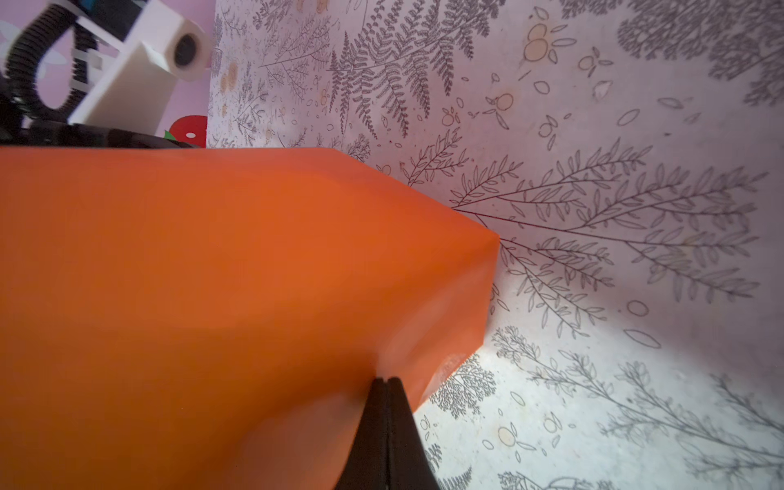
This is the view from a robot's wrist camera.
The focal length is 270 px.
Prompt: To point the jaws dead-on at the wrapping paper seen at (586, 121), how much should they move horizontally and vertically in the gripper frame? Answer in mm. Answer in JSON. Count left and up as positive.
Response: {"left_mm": -89, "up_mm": 77}

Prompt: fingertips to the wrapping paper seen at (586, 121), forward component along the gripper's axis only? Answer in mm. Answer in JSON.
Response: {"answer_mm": 71}

